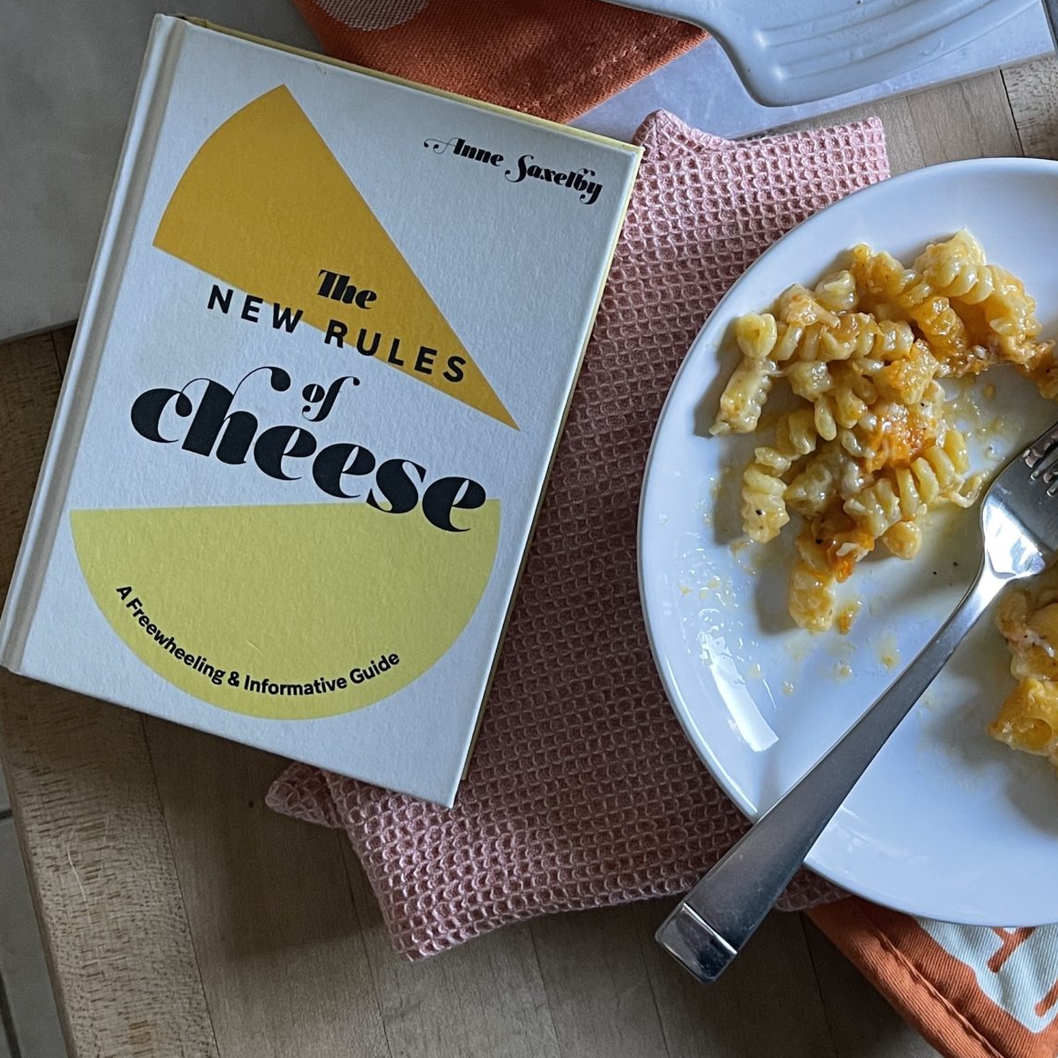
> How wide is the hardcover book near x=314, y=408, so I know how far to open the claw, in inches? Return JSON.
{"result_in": 5.2}
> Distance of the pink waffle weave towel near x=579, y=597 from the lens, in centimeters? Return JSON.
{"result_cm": 73.6}
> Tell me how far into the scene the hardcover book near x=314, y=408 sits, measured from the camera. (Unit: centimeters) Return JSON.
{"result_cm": 71.8}
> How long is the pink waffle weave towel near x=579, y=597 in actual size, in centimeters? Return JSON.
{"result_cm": 23.6}
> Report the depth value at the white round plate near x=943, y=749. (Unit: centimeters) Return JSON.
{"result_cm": 72.1}
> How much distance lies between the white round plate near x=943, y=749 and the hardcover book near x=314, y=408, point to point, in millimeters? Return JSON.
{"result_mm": 198}
